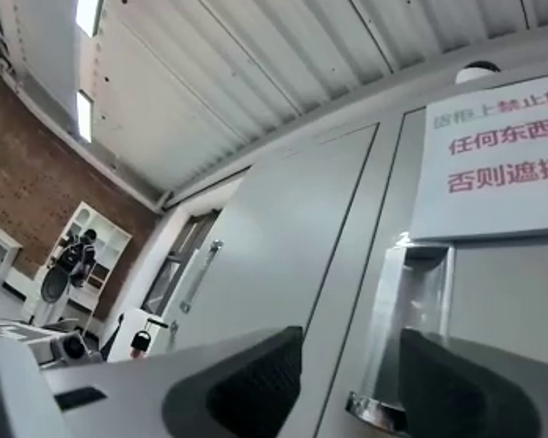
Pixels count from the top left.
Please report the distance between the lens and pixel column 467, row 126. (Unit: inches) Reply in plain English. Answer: Looking through the camera, pixel column 467, row 126 is about 5.1 inches away.
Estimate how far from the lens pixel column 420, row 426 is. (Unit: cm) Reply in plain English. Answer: Measured from the camera, pixel column 420, row 426 is 5.7 centimeters away.
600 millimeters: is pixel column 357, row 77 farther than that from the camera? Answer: yes
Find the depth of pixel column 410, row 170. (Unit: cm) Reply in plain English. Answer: Pixel column 410, row 170 is at a depth of 15.5 centimeters.
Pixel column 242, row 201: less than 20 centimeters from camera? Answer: no
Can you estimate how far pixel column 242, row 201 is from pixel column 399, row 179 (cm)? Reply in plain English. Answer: Pixel column 242, row 201 lies at a distance from pixel column 399, row 179 of about 26.6 centimeters.
